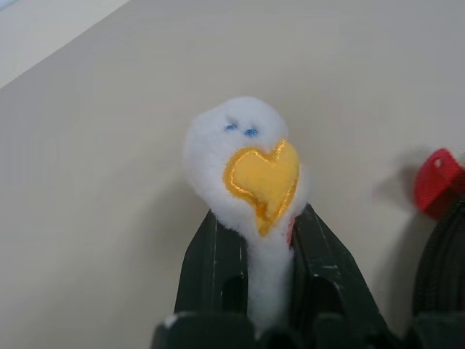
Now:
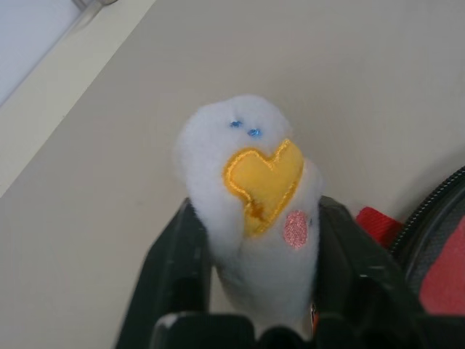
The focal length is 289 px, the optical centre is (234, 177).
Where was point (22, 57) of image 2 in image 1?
out of view
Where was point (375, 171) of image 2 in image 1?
[435, 129]
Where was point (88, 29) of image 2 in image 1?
out of view
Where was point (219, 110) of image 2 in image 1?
moved
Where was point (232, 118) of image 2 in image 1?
moved
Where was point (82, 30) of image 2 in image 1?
out of view
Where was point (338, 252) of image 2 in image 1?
on the gripper
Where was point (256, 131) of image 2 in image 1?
moved
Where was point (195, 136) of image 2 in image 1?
moved
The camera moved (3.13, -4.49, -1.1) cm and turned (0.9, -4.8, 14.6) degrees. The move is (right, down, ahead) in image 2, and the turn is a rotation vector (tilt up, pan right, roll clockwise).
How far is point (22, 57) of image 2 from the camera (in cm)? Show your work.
Match in image 1: out of view, so can't triangulate
Depth by eye ≈ 49.7 cm
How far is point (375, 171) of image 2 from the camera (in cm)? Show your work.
Match in image 1: (435, 129)
Lens distortion: small
Without the rotation = (435, 129) rotated by (-0.9, 4.8, -14.6) degrees = (452, 76)
Shift in y = 76 - 171 = -95 px
Pixels from centre = 76 - 177 = -101 px
Depth = (focal length × move down - pixels from centre × move ahead) / shift = (289 × (-4.49) - (-101) × (-1.1)) / (-95) = (-1297.61 - 111.1) / (-95) = -1408.71 / (-95) = 14.8 cm
